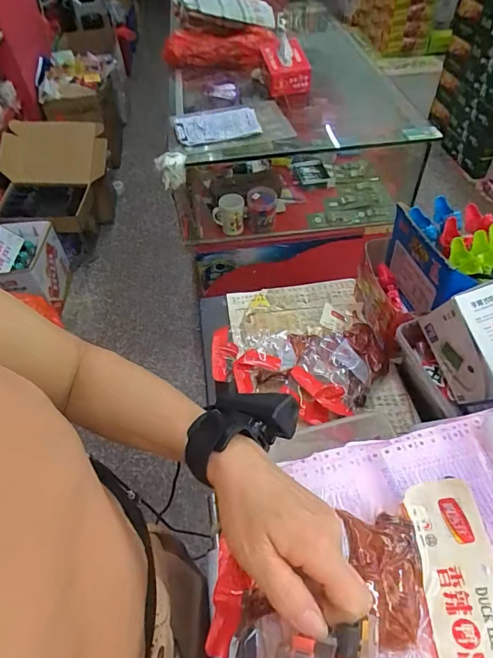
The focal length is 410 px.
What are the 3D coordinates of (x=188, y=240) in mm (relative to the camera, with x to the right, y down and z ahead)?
(-172, -262, 1218)

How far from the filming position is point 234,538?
25.0 cm

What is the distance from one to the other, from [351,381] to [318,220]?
718 millimetres

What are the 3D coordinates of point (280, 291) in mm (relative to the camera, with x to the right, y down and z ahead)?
(73, -80, 873)

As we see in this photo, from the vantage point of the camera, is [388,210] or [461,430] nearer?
[461,430]

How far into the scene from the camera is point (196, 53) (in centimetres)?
131.7

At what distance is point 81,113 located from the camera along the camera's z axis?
83.30 inches

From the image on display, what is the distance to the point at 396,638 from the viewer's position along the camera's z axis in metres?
0.318

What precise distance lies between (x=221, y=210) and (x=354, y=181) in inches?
18.74

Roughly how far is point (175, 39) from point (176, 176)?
72.9 cm

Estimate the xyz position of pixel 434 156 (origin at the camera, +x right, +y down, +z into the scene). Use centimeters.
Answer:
(111.1, -101.7, 242.2)

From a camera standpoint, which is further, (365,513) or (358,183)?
(358,183)

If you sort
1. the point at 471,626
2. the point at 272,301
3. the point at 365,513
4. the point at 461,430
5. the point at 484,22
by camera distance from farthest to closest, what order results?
the point at 484,22, the point at 272,301, the point at 461,430, the point at 365,513, the point at 471,626

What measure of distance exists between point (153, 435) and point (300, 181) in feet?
4.032

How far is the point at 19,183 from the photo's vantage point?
6.110 ft

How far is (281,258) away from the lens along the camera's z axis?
49.83 inches

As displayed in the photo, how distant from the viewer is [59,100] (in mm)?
2151

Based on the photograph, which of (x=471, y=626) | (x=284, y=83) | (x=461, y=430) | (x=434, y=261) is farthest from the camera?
(x=284, y=83)

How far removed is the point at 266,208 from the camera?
1139 millimetres

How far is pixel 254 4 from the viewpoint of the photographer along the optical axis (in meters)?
1.332

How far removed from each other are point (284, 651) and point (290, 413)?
0.510ft

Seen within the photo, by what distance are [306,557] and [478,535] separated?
0.646 ft

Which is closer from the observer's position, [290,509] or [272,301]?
[290,509]
